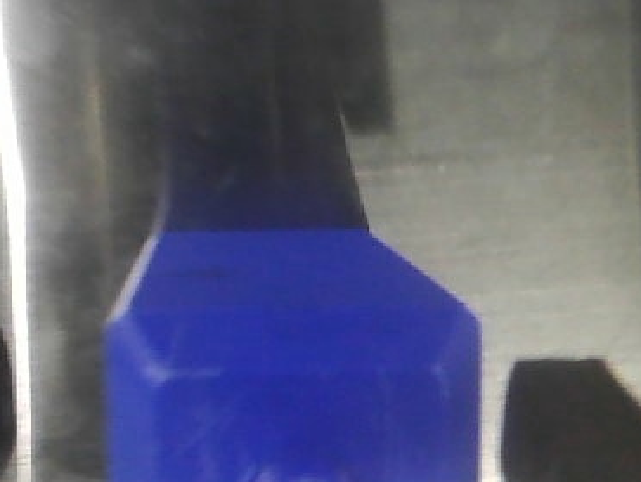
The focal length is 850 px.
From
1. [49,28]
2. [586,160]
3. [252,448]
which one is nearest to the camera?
[252,448]

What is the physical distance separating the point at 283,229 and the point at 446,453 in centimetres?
5.6

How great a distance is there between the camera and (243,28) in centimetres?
15.4

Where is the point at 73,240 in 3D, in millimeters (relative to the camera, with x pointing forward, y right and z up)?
(151, -45, 0)

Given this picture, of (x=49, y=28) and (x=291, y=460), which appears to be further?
(x=49, y=28)

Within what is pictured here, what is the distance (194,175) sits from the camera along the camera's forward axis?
14.4cm

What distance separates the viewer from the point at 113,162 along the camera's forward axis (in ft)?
0.493

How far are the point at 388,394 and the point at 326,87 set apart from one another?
0.212 ft

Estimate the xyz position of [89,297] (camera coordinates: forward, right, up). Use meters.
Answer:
(0.150, -0.041, -0.010)

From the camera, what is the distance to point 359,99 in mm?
147

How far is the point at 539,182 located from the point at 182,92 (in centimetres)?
6.9

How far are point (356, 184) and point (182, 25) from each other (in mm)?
43

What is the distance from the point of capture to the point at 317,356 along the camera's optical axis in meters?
0.098

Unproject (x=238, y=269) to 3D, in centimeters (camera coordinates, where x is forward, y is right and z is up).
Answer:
(12.3, -1.2, -0.4)

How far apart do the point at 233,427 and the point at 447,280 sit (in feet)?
0.234

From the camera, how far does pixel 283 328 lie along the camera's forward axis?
0.335 ft

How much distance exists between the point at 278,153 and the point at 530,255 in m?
0.052

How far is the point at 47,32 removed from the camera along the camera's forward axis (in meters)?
0.145

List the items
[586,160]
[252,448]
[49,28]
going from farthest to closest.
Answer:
[586,160]
[49,28]
[252,448]

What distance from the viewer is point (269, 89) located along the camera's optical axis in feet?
0.508

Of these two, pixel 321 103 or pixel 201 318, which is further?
pixel 321 103

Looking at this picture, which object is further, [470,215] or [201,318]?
[470,215]

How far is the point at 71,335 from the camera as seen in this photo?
0.149 meters
